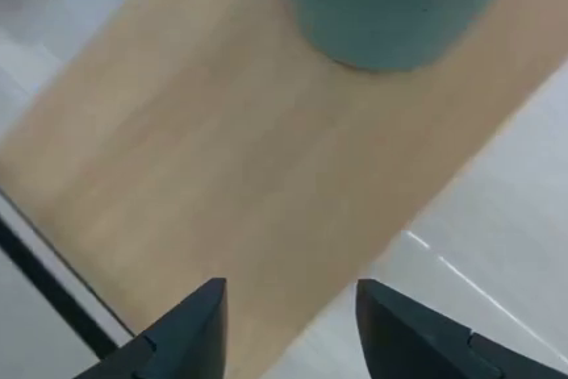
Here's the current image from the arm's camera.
Question: Would the teal mug at 379,28 remain out ahead of the end effector after it moves 20 centimeters forward? Answer yes or no.
Answer: No.

Question: Move the end effector until it points at the teal mug at 379,28 — how far in each direction, sideways and vertical?
Answer: Right: 3.6 centimeters and up: 7.0 centimeters.

